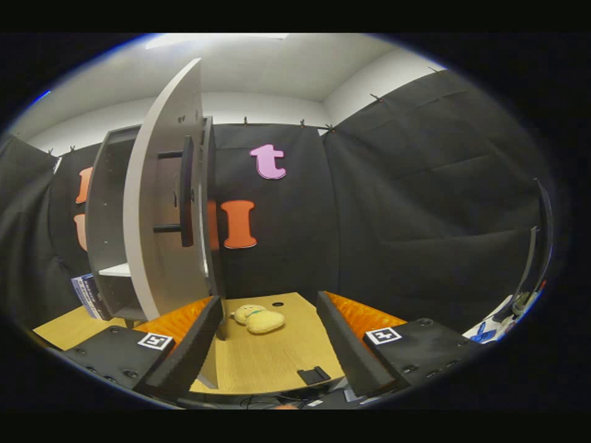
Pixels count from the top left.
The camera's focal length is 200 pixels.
**Question:** How far back from the lens is the small yellow plush toy seen at x=258, y=319? (in inches) A rough figure will do.
**Answer:** 25 in

**Question:** quick check: the light wooden tabletop seen at x=262, y=363 or the tall grey cabinet seen at x=112, y=227 closer to cam?
**Answer:** the light wooden tabletop

**Question:** Work out how far the white shelf seen at x=116, y=269 is from the camera's viewpoint. (in inches) A rough figure will do.
**Answer:** 18 in

**Question:** Need depth of pixel x=253, y=215 from the camera. (in inches) A rough figure will do.
**Answer:** 44 in

**Question:** How much larger is the depth of pixel x=301, y=144 than that of pixel x=122, y=151? (in inches) A rough figure will do.
**Answer:** 28 in

